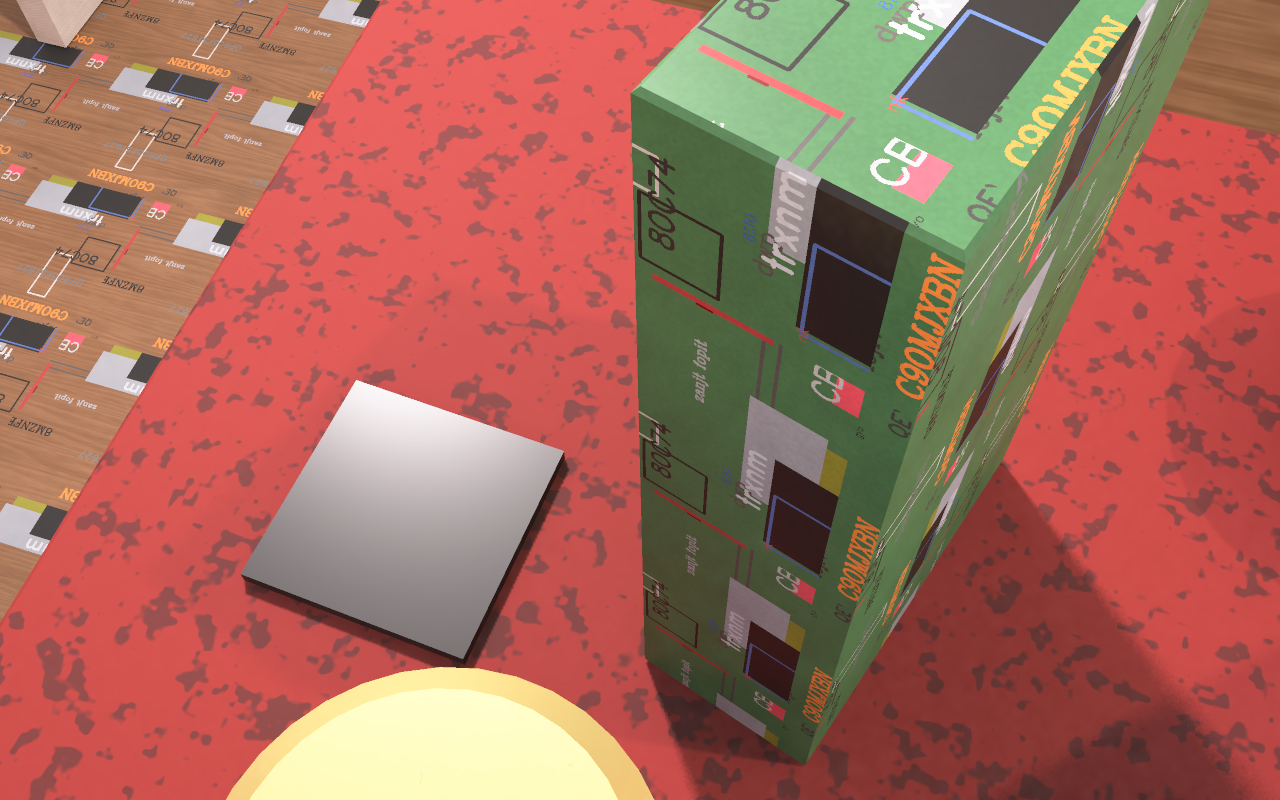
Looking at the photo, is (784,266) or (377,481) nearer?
(784,266)

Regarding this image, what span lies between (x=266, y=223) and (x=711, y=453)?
204 mm

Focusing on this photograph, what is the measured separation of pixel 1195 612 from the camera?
29.8cm

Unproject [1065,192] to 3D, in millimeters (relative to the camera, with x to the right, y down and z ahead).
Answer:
(54, -26, 169)

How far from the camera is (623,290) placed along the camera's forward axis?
347 mm

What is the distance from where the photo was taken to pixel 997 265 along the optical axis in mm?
152

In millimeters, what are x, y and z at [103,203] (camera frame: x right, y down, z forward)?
(-587, -215, 1453)

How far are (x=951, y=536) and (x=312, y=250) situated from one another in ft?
0.596

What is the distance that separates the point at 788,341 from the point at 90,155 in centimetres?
149.5

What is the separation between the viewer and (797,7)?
15.2 centimetres

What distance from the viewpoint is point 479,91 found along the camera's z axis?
38.5cm

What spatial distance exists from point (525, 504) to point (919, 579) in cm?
9.1

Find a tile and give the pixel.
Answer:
(406, 520)

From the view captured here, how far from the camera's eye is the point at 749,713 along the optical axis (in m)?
0.277

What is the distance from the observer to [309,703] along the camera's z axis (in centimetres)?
28.9

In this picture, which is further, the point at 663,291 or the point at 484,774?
the point at 663,291

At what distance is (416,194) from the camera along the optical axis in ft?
1.197
